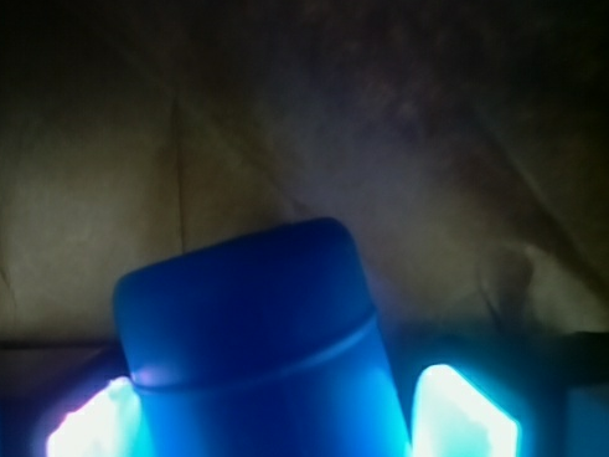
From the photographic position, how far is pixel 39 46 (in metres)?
0.056

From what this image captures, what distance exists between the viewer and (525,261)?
0.259ft

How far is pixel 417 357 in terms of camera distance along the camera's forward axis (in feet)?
0.270

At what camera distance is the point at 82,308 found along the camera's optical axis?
6.0 centimetres

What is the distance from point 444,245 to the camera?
7.7cm

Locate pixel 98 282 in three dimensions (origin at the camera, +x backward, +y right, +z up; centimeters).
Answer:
(-6.1, -3.2, -0.8)

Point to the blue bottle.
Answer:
(259, 389)

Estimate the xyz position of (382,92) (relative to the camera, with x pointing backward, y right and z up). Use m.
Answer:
(-0.067, 0.013, 0.022)

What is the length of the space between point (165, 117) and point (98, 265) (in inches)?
1.01

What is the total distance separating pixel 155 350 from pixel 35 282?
0.022m

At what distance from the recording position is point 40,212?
0.057 m

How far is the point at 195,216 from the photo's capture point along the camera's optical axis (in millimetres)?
67

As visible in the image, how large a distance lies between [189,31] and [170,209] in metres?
0.027

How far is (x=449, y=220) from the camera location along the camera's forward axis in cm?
7.6
